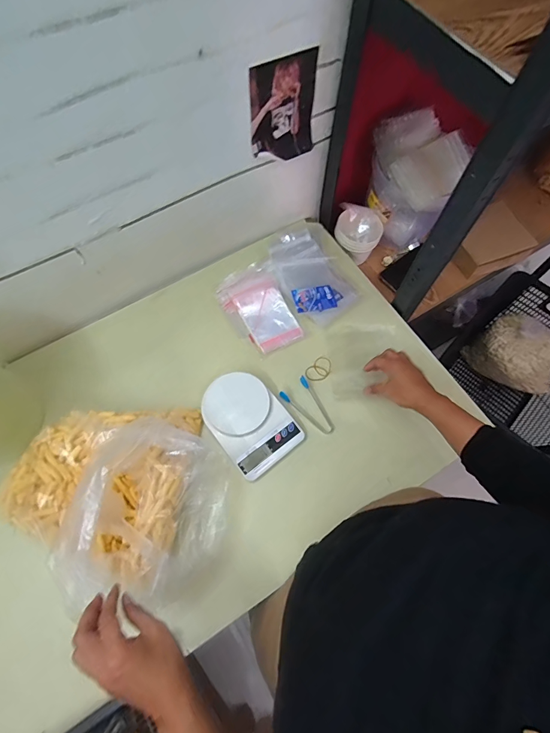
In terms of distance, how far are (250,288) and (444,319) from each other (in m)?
0.962

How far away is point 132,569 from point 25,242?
516mm

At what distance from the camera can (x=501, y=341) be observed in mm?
1350

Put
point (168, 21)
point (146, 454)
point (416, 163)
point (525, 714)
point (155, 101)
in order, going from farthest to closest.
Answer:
1. point (416, 163)
2. point (146, 454)
3. point (155, 101)
4. point (168, 21)
5. point (525, 714)

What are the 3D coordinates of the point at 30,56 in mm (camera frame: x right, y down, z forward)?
(-255, -323, 384)

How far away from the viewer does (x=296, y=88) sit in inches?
22.50

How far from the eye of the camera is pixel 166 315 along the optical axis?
74.1 centimetres

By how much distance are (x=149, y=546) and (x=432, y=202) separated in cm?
79.1

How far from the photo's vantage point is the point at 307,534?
61.2 cm

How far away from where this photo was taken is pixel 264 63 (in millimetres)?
519

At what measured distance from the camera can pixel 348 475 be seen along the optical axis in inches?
25.47

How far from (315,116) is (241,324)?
38.9 centimetres

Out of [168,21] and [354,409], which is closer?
[168,21]

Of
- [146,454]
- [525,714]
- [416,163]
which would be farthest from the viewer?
[416,163]

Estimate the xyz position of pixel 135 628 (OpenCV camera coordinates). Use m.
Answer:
(-0.158, 0.298, 0.419)

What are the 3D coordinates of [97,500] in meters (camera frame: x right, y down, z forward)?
(-0.235, 0.178, 0.487)

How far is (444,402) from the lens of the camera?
1.849ft

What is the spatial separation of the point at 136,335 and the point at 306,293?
1.149 ft

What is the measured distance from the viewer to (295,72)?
1.803 ft

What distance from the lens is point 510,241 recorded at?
0.954m

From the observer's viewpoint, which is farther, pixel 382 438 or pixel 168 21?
pixel 382 438

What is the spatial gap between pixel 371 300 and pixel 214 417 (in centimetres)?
39.5

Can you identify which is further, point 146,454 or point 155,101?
point 146,454
